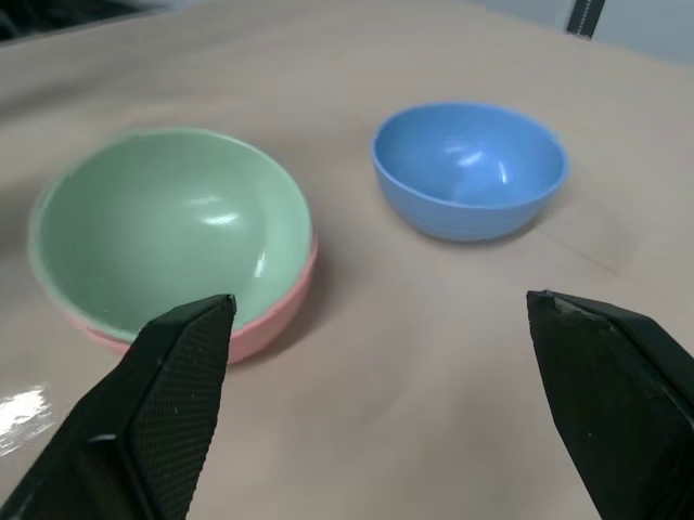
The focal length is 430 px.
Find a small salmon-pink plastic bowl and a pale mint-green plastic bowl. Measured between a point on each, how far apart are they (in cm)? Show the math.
Small salmon-pink plastic bowl: at (256, 335), depth ≈ 20.7 cm
Pale mint-green plastic bowl: at (175, 217), depth ≈ 25.1 cm
Difference across the image ≈ 8.4 cm
Depth difference = 25.1 - 20.7 = 4.4 cm
Straight-line distance = sqrt(difference across the image^2 + depth difference^2) = sqrt(8.4^2 + 4.4^2) = 9.5 cm
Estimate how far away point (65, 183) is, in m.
0.21
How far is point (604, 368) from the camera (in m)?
0.07
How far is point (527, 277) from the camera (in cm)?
27.8
